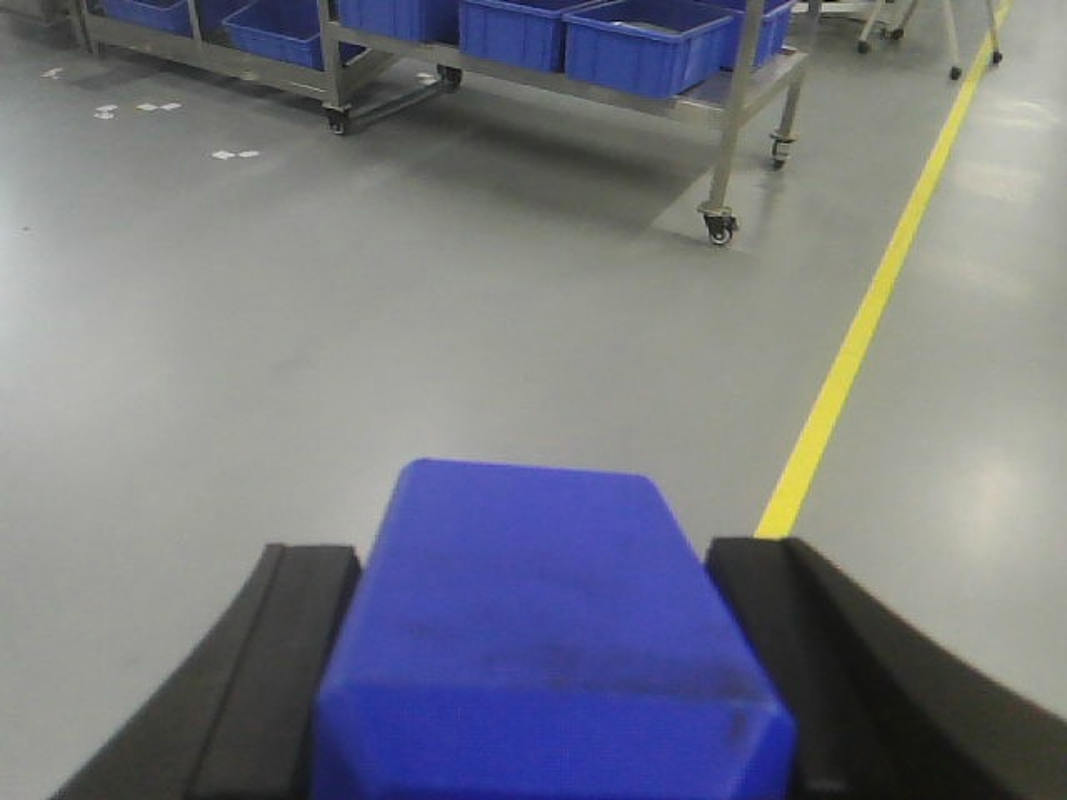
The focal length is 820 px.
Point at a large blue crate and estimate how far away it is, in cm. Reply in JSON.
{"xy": [654, 49], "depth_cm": 217.8}
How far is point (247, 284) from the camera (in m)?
2.106
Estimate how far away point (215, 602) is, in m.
1.326
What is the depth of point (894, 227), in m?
2.531
